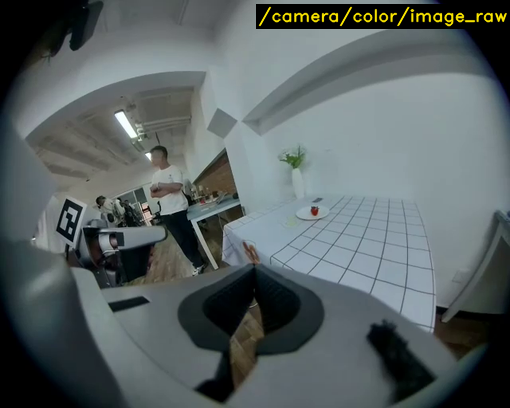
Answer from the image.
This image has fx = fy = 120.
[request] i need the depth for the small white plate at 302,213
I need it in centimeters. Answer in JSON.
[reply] {"value_cm": 54.7}
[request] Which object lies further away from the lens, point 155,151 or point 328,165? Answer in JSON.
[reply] {"value": "point 155,151"}
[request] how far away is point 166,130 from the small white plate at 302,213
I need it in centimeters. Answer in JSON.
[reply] {"value_cm": 445.7}
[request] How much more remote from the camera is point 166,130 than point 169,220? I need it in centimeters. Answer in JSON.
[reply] {"value_cm": 158.0}
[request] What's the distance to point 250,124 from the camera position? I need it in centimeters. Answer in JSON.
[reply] {"value_cm": 97.5}
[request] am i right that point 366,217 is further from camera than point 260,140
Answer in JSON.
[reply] {"value": false}
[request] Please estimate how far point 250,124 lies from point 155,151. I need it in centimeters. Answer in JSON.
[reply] {"value_cm": 126.0}
